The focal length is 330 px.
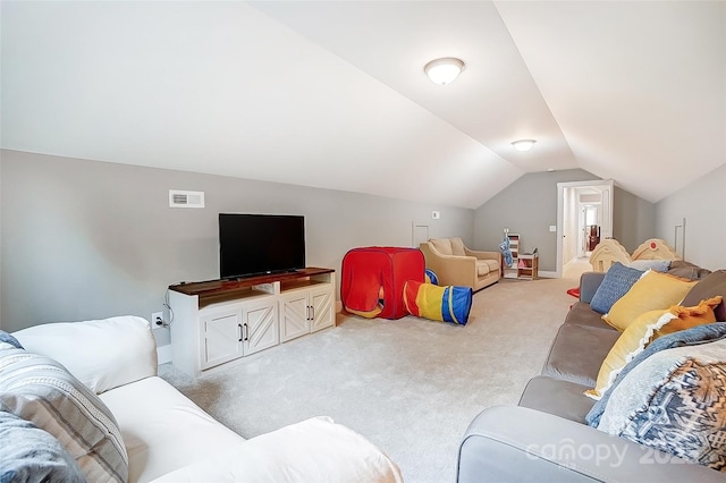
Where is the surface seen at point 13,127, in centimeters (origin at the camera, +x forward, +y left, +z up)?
(205, 216, 70)

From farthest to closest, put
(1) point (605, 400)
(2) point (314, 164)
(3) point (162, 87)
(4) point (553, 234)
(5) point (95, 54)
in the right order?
(4) point (553, 234) → (2) point (314, 164) → (3) point (162, 87) → (5) point (95, 54) → (1) point (605, 400)

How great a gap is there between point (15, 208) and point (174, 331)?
4.48 feet

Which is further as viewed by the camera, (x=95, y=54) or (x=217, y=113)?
(x=217, y=113)

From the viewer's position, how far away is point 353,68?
2.57 meters

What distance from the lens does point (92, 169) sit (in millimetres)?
2504

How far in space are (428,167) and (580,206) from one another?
8.13 m

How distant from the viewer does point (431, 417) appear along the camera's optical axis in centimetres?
208

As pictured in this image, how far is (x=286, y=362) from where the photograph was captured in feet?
9.55

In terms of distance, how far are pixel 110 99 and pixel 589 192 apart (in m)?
11.2

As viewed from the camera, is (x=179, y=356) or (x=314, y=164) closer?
(x=179, y=356)

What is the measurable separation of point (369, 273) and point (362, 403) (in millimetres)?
2151

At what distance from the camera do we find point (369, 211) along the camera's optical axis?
5.05 meters

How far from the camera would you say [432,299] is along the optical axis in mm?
3994

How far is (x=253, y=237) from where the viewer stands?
326 cm

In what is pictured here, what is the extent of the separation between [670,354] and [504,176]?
6.79 meters

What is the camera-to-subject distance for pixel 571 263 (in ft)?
30.8

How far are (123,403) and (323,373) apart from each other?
1.48m

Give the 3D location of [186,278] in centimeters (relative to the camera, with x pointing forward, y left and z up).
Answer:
(307, 163, -34)

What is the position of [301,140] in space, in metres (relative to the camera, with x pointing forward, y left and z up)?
(3.24, 0.60, 0.99)

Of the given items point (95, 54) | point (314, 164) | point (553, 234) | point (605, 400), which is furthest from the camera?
point (553, 234)

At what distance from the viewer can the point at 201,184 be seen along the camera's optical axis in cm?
314

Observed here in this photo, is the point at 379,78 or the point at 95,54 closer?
the point at 95,54
